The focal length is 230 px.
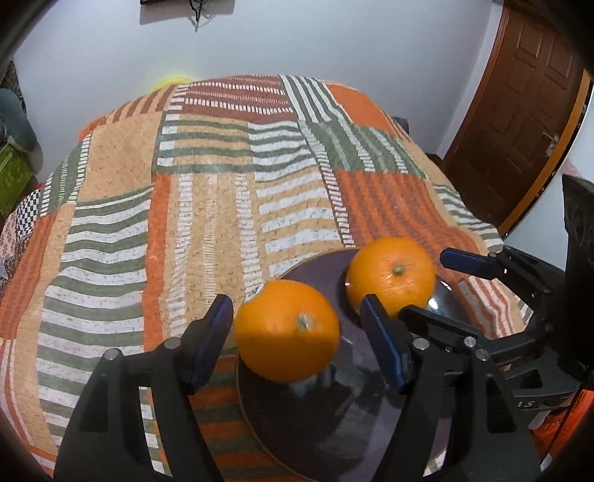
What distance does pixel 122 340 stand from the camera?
0.129 metres

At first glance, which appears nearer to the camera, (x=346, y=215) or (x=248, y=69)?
(x=346, y=215)

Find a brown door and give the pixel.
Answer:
[520, 111]

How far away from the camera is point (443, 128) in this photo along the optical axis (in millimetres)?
1536

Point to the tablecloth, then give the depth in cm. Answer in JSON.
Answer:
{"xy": [208, 207], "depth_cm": 21.9}

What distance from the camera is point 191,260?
0.176 meters

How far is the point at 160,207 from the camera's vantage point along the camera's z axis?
0.200 m

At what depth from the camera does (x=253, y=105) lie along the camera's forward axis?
317 millimetres

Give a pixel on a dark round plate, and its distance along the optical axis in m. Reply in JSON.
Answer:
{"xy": [334, 426], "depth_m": 0.112}

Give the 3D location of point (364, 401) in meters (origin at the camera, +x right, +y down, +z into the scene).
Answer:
(0.046, 0.114, 0.126)

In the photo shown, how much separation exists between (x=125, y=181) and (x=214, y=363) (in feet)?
0.786

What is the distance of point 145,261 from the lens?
0.172 meters

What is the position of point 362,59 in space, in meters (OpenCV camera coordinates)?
(0.347, -0.975, 0.916)

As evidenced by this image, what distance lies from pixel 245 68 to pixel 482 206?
6.350ft

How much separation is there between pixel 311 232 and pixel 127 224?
0.618 ft

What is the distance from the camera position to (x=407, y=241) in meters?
0.155

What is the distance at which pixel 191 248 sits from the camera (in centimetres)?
18.6

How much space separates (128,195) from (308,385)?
254 millimetres

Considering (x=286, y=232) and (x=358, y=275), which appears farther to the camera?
(x=286, y=232)

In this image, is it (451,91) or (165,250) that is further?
(451,91)
